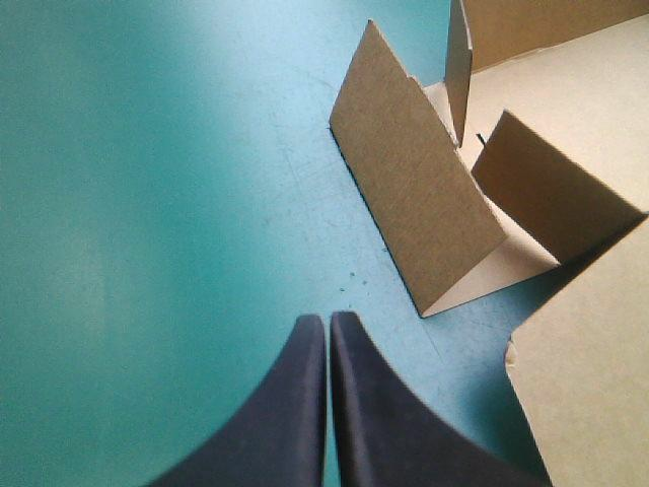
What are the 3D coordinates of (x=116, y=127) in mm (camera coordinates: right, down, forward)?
(-181, -81, 447)

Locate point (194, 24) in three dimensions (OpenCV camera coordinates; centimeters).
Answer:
(-12.7, -19.6, 51.0)

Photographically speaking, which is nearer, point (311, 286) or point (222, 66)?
point (311, 286)

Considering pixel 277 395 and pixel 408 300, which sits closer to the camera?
pixel 277 395

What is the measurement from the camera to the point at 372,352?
95 mm

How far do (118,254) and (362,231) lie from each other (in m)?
0.186

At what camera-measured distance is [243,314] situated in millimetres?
353

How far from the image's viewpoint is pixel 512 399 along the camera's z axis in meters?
0.313

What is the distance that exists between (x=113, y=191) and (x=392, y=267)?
0.770 ft

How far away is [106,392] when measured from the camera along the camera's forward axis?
33.2cm

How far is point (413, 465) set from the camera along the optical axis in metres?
0.061

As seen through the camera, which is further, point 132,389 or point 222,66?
point 222,66

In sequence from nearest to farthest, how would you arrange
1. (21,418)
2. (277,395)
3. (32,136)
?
(277,395) < (21,418) < (32,136)

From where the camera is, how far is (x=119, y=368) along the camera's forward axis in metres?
0.339

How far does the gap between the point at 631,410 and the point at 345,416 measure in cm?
17.1

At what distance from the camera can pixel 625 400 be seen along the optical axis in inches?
7.82

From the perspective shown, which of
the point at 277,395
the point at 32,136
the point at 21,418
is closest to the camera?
the point at 277,395

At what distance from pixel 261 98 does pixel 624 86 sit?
0.308m

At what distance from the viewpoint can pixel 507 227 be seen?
1.211 feet

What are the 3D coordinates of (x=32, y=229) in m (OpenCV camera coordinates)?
(-0.226, 0.009, 0.399)

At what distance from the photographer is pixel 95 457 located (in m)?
0.313

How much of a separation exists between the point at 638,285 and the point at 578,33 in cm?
31.5

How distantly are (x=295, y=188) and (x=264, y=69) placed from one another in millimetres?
138
